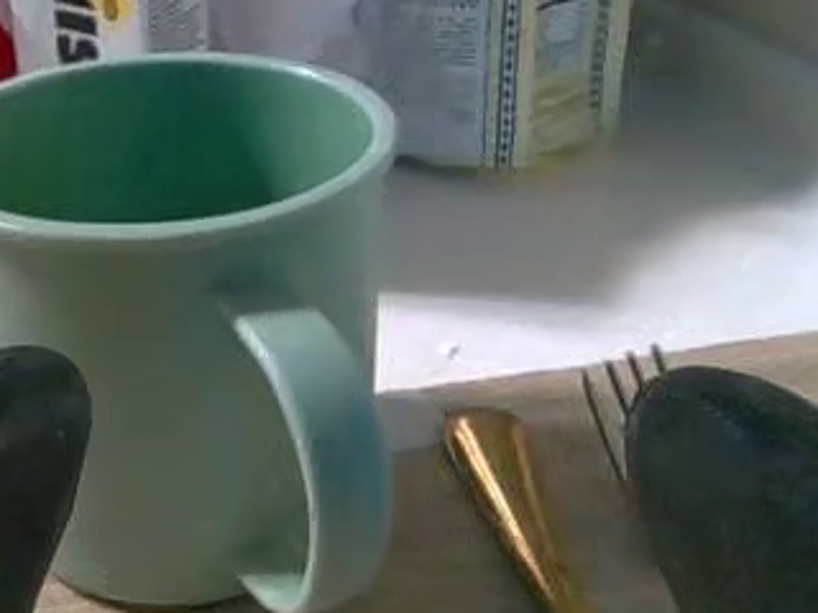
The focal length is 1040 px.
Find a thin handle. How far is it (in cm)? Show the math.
Position in the image: (308, 343)
Edges: (302, 308), (319, 609)
Span in pixels = √((319 - 302)² + (609 - 308)²) = 301 px
True span ≈ 4.4 cm
Distance from the camera = focal length × true span / span in pixels = 1040 × 4.4 / 301 = 15.2 cm
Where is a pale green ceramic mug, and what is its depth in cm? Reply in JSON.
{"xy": [126, 264], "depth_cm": 14.6}
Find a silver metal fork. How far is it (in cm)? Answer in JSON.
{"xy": [614, 379], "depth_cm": 24.0}
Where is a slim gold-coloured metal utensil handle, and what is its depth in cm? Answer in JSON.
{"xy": [489, 450], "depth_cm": 22.0}
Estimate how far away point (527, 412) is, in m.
0.23
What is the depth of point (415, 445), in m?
0.22
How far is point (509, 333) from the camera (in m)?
0.27
